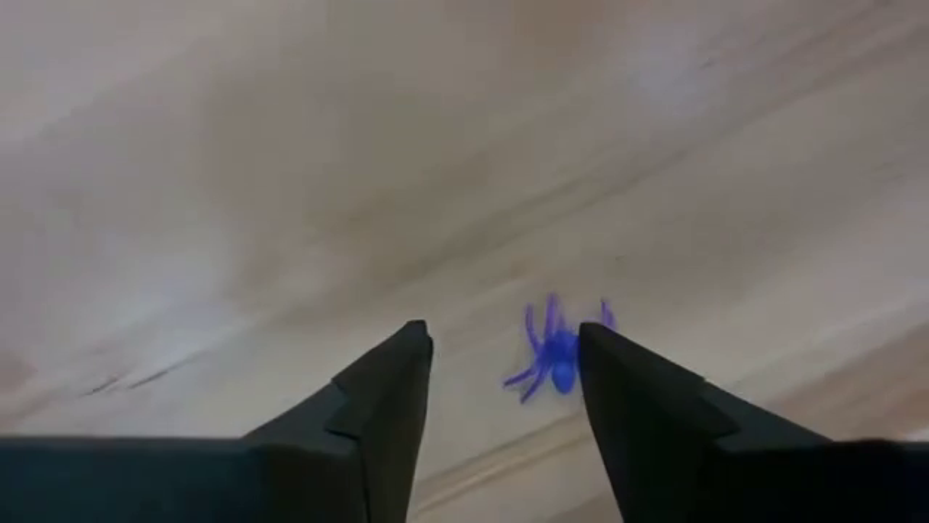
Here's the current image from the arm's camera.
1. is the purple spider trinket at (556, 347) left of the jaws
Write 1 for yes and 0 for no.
0
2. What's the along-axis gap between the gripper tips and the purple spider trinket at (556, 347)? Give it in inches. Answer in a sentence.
Along where the gripper points, the separation between its tips and the purple spider trinket at (556, 347) is 0.5 in.
